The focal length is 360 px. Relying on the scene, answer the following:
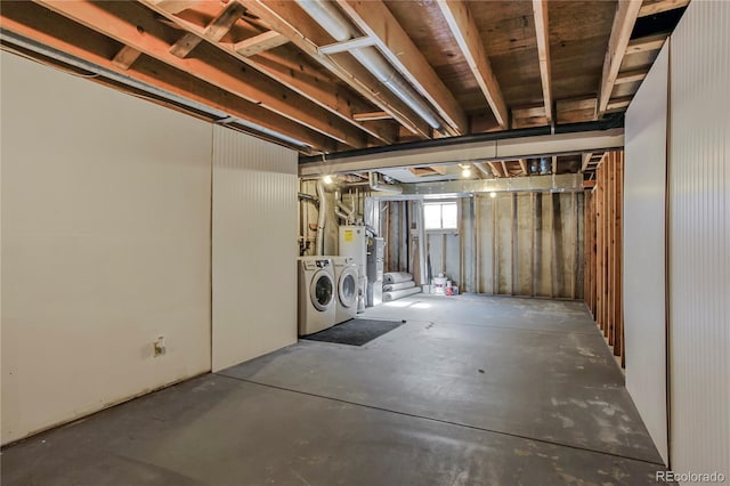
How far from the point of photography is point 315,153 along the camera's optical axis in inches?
180

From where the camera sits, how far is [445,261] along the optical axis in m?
8.78

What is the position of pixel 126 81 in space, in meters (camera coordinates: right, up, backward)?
(-1.78, 1.20, -2.69)

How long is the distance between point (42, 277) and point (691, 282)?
3.66 meters

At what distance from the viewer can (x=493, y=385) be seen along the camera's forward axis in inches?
122

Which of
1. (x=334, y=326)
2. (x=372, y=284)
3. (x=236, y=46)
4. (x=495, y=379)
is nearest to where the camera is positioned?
(x=236, y=46)

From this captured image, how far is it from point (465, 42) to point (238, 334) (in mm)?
3243

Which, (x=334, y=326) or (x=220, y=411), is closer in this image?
(x=220, y=411)

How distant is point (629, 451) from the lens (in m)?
2.11

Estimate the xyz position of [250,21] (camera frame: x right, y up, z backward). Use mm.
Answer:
(-708, 1369, -2236)

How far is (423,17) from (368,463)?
8.58 feet

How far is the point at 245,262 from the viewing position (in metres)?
3.78

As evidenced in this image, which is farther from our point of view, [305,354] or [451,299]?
[451,299]

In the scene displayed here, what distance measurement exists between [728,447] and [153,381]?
349cm

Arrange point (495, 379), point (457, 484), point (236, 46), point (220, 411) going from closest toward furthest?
1. point (457, 484)
2. point (236, 46)
3. point (220, 411)
4. point (495, 379)

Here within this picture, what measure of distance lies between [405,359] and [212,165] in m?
2.73

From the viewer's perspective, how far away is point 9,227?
2.18 metres

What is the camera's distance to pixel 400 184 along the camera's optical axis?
750cm

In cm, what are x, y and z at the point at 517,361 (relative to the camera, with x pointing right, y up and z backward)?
(156, -121, -371)

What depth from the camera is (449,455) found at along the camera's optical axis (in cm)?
208

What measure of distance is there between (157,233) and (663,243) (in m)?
3.53

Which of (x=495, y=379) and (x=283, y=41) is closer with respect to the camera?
(x=283, y=41)

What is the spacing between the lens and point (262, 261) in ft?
13.0
